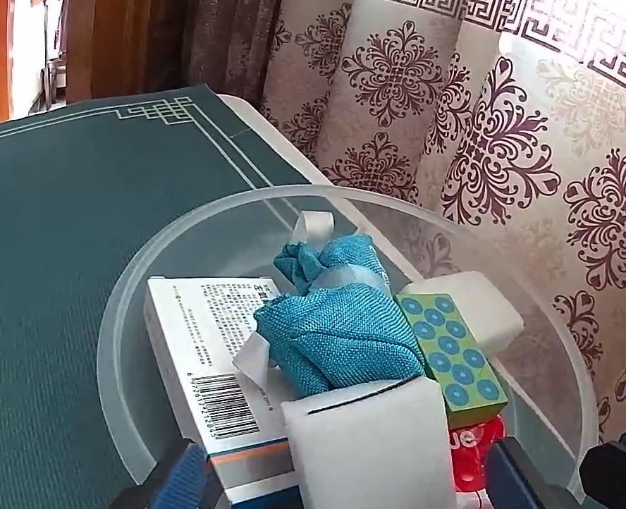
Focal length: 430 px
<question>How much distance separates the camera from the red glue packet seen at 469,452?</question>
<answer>14.6 cm</answer>
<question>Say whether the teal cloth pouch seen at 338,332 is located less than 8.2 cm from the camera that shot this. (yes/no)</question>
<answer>no</answer>
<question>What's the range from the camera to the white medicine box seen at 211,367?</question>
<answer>15.1 cm</answer>
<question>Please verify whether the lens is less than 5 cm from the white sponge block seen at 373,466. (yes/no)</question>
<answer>no</answer>
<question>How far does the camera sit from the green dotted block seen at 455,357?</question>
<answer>16.1 cm</answer>
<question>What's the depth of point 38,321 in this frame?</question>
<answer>19.1 cm</answer>
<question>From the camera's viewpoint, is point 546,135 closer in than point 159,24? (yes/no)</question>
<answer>yes</answer>
